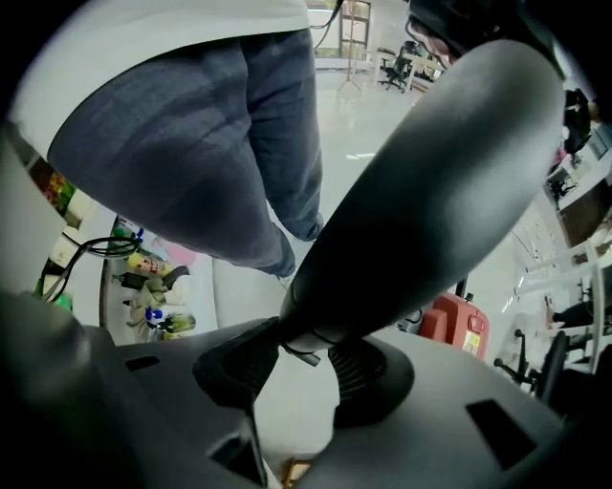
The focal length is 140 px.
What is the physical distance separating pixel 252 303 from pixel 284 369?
0.34 metres

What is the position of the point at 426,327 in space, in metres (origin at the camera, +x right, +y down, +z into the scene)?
(0.266, 0.171, 0.236)

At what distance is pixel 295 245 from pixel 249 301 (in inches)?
14.01

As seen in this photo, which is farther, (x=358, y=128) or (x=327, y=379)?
(x=358, y=128)

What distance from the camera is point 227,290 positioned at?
667 mm

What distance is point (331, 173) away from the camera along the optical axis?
2.962ft

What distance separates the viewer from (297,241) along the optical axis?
740mm

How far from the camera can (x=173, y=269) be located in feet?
1.56

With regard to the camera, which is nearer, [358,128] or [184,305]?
[184,305]

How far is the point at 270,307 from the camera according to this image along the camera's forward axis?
63.1cm

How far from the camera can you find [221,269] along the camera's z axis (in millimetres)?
707

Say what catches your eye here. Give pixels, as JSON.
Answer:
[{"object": "vacuum", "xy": [459, 324]}, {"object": "smooth dark tube", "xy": [431, 190]}]

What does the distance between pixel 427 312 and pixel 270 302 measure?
1.948 ft

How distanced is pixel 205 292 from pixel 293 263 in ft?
1.27

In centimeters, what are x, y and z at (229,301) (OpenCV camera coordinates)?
(-37.5, 26.2, 64.9)

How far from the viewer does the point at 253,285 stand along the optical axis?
67.2 centimetres

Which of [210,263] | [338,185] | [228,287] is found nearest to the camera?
[210,263]

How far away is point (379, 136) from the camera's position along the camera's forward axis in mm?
1049
